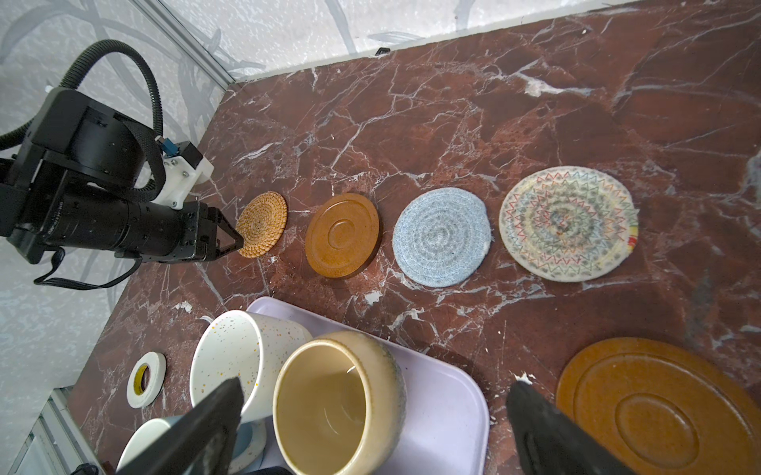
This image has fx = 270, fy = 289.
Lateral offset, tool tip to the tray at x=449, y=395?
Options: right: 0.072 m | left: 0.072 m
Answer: right: 0.072 m
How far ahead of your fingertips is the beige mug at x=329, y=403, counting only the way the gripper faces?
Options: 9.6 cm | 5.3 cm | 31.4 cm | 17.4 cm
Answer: 9.6 cm
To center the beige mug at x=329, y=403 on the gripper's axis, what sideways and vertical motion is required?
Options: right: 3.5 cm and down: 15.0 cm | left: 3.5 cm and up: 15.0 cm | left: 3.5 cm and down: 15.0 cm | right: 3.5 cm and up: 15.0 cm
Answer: left: 3.5 cm and down: 15.0 cm
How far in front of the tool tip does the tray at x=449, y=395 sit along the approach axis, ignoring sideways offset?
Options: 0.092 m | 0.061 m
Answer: 0.092 m
